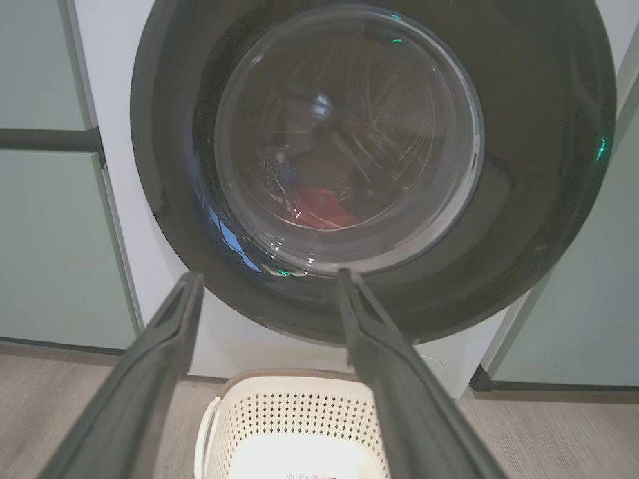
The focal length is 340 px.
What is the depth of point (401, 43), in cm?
35.5
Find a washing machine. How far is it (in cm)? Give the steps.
Pixel: (368, 137)
Endpoints: (113, 198), (595, 198)
Size in the image = 595 - 113 = 482 px
Real size ≈ 54.9 cm
Depth = focal length · real size / size in the image = 340 · 54.9 / 482 = 38.7 cm
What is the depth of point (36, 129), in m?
0.43
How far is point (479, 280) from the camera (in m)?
0.40
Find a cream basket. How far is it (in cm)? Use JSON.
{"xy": [289, 444], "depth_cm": 57.7}
